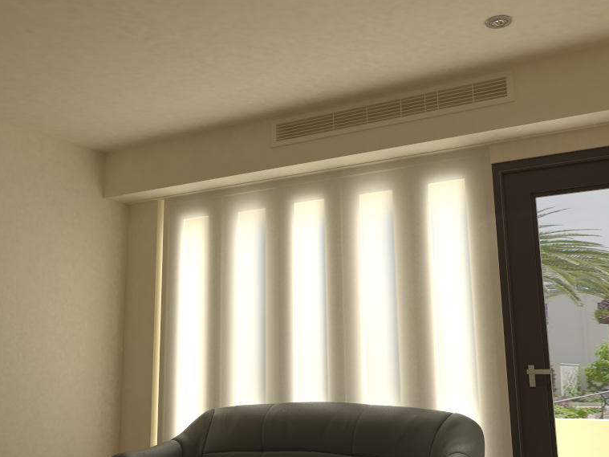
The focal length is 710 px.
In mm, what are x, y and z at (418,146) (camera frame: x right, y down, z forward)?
(772, -554, 4777)

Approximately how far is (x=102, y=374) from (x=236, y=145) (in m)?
2.22

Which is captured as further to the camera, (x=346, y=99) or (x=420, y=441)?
(x=346, y=99)

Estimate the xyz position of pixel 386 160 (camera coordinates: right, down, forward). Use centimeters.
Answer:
(59, -49, 508)

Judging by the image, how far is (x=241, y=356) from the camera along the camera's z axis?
5.54 m

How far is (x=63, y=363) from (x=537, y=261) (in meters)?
3.66

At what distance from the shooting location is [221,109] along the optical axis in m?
5.18

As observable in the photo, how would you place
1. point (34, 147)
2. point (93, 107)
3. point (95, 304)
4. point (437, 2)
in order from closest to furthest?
point (437, 2) < point (93, 107) < point (34, 147) < point (95, 304)

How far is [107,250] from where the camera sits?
6169mm

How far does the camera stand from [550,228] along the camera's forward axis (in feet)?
14.8

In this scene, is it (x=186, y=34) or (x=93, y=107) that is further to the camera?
(x=93, y=107)

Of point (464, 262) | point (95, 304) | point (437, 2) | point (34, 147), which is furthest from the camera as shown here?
point (95, 304)

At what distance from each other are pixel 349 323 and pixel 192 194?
6.05 ft

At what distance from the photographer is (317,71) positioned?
449cm

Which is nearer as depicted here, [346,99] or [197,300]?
[346,99]

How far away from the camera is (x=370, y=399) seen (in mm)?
4924

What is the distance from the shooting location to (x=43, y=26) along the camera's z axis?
152 inches

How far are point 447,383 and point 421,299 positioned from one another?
0.58 meters

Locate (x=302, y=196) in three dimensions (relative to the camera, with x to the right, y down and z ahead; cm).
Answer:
(-1, -25, 546)

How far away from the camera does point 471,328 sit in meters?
4.62

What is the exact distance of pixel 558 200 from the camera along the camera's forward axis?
452cm

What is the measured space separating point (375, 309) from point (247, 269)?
1156 mm

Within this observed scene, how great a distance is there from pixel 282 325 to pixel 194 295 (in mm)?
888
